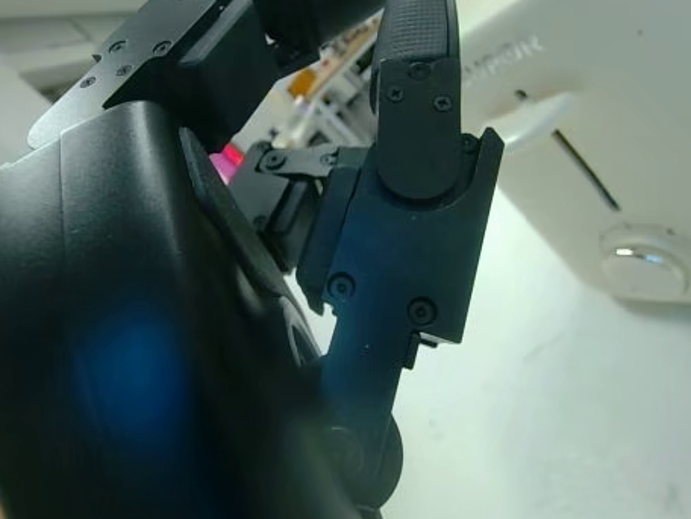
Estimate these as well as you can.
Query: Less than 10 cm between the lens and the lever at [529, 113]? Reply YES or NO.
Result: NO
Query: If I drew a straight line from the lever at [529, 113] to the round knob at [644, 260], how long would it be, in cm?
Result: Roughly 7.6 cm.
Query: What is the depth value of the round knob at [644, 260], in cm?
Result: 18.0 cm or so.
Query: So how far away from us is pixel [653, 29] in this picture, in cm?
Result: The depth is 12.6 cm.
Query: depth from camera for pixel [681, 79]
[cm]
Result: It's roughly 13.2 cm from the lens.
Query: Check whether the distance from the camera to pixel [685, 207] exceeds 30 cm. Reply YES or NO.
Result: NO
